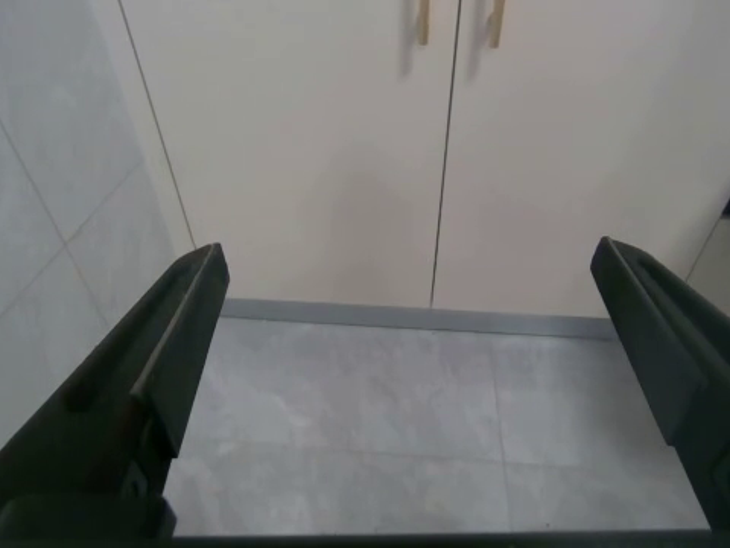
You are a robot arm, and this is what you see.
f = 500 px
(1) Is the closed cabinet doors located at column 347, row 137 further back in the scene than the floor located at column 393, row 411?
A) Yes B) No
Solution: B) No
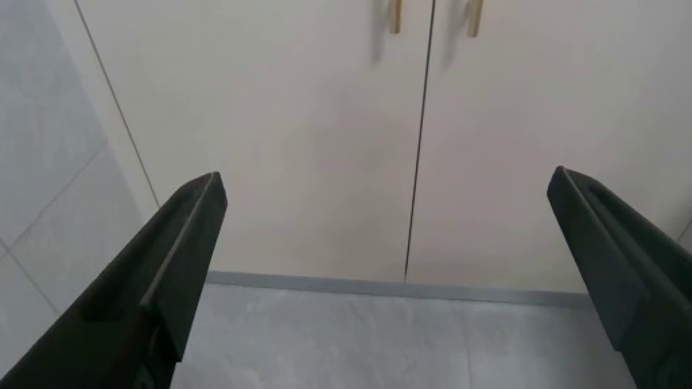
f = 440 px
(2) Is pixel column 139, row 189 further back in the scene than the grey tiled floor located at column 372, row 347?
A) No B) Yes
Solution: A) No
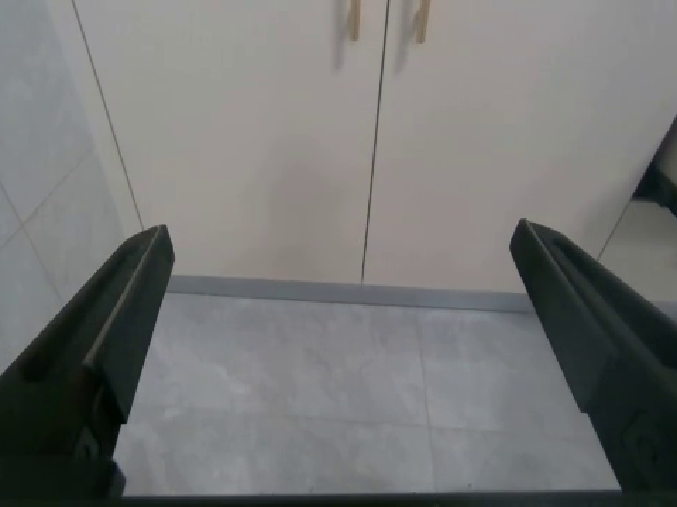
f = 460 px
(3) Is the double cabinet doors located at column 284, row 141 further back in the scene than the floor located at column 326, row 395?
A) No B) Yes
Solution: A) No
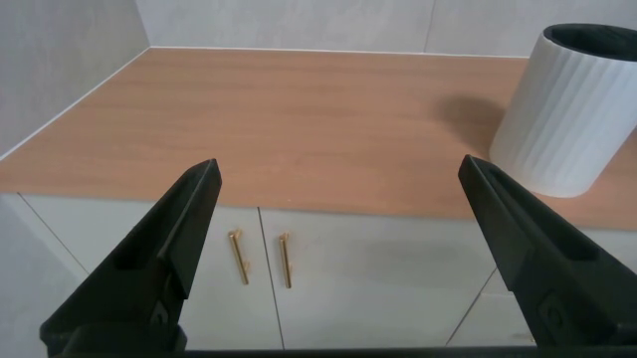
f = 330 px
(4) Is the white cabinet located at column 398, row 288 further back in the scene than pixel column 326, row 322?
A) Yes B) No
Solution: B) No
